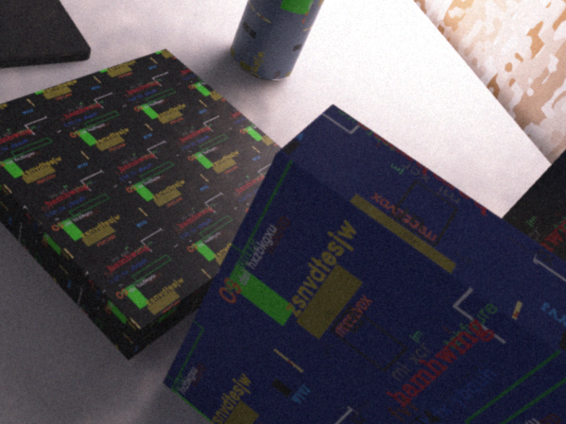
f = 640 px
- lens-to-can at pixel [278, 19] distance: 636 mm.
- pixel [295, 154] camera distance: 276 mm.
- pixel [263, 244] range from camera: 305 mm.
- 3D dist pixel [54, 71] to the can at pixel [278, 19]: 223 mm.
- pixel [527, 178] range from camera: 752 mm.
- pixel [54, 71] z-depth: 580 mm.
